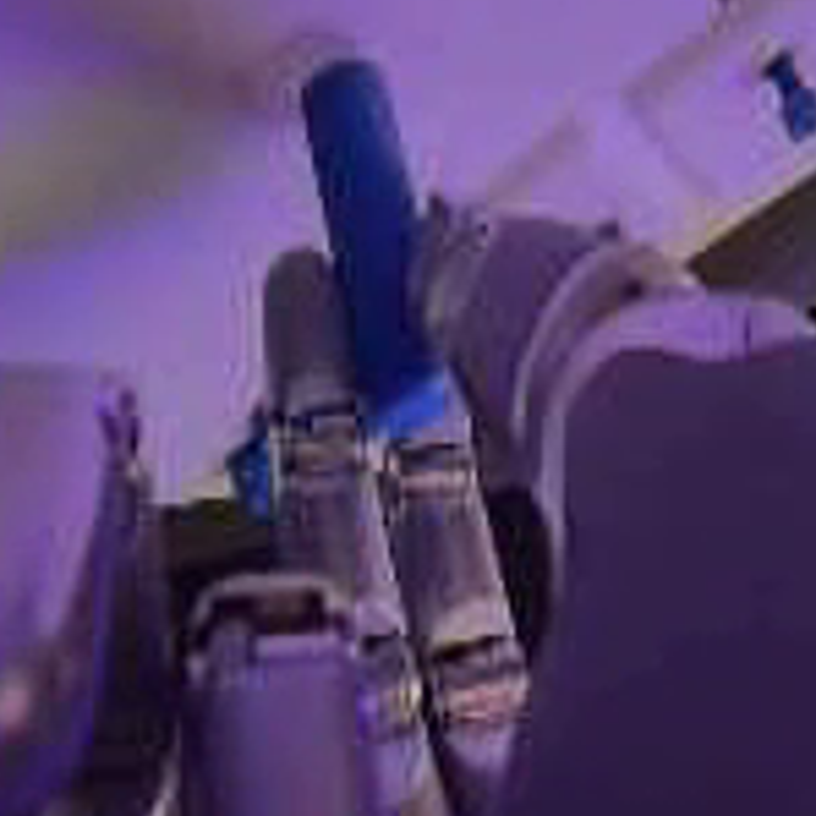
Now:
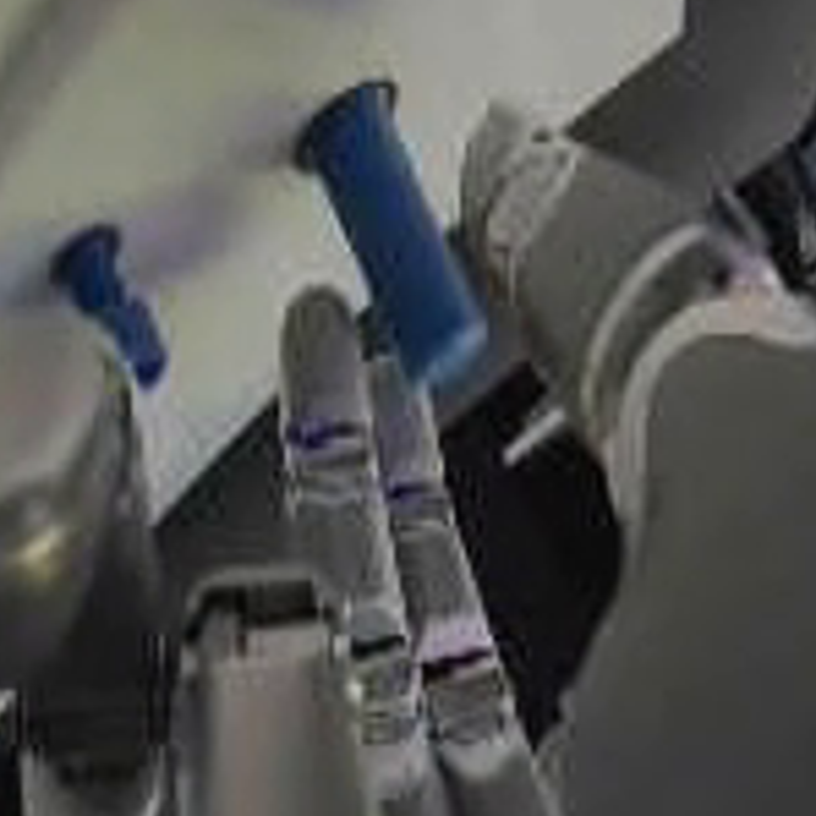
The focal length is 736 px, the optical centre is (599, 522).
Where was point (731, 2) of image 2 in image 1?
out of view
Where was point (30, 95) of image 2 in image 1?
out of view
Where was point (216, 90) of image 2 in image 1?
out of view
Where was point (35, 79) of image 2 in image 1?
out of view
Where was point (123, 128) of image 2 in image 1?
out of view
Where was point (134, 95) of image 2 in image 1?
out of view
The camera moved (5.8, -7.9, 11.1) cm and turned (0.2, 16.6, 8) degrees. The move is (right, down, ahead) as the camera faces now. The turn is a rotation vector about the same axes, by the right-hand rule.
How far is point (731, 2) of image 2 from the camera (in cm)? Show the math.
Same point in image 1: out of view, so can't triangulate
Depth ≈ 22.3 cm
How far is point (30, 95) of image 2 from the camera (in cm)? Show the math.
Same point in image 1: out of view, so can't triangulate
Depth ≈ 6.6 cm
